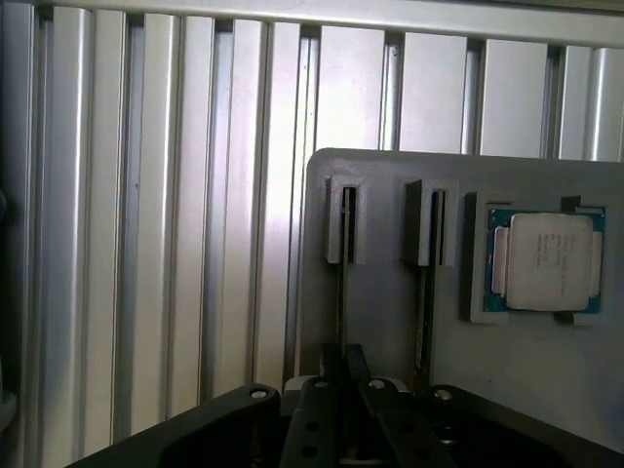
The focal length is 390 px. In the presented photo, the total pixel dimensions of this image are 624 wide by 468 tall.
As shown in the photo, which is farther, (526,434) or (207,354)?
(207,354)

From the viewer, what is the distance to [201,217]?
180 millimetres

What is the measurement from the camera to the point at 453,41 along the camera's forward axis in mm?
182

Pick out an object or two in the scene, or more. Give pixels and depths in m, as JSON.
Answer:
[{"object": "silver chip", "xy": [545, 261], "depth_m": 0.164}, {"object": "thin ram", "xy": [340, 303], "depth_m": 0.168}, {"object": "grey holder", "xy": [386, 322], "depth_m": 0.175}]

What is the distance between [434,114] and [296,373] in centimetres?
13.8

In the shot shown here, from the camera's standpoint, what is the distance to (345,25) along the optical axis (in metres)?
0.180

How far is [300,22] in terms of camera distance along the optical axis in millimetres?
178

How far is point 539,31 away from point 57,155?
23.5 centimetres

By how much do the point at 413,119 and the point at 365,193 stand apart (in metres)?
0.056

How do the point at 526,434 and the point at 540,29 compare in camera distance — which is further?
the point at 540,29

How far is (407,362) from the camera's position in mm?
176

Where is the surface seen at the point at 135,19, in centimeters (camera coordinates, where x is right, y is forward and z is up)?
(-8.3, 17.8, 10.3)

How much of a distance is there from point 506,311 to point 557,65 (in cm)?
12.5

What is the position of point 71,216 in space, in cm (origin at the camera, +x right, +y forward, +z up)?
(-11.0, 17.5, 1.0)

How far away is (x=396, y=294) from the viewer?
6.88 inches

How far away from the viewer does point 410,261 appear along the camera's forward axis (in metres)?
0.162

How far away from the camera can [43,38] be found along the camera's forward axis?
17.5 cm
